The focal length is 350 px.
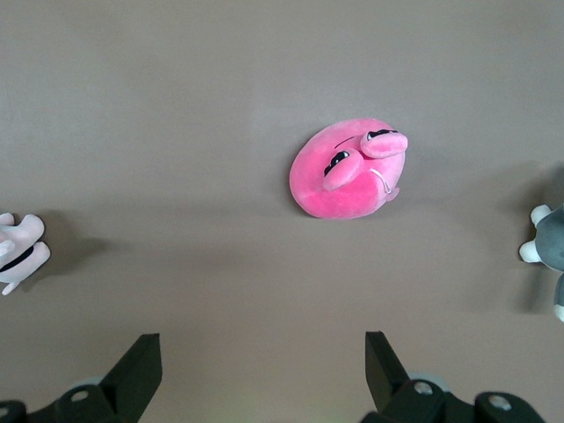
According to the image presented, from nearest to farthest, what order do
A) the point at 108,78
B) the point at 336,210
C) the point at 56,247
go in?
the point at 336,210 < the point at 108,78 < the point at 56,247

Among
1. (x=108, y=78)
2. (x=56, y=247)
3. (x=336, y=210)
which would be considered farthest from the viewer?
(x=56, y=247)

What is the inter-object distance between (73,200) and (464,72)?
74.1 cm

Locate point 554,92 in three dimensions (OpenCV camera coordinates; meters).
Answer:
(0.492, -0.216, 0.617)

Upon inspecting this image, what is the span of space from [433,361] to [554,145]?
473mm

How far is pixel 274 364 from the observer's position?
687 mm

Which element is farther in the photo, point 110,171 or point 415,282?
point 415,282

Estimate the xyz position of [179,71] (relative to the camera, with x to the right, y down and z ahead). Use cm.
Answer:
(-17.8, -24.4, 60.3)

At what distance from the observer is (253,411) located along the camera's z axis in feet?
2.302

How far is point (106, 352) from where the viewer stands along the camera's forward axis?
67.7 centimetres

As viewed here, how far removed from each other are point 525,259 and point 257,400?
591 mm

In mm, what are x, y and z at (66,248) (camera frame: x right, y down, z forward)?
(-400, 68, 645)

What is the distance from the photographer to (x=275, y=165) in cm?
63.1

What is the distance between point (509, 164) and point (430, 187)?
153mm

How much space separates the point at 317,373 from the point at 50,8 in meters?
0.814

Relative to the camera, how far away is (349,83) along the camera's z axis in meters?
0.612

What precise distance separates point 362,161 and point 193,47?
361 millimetres

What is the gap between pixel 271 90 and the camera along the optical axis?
0.612 m

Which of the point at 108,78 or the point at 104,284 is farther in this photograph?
the point at 104,284

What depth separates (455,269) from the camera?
0.663m

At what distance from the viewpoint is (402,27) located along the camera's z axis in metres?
0.599

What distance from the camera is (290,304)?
2.196 feet

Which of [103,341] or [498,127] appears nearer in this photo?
[498,127]
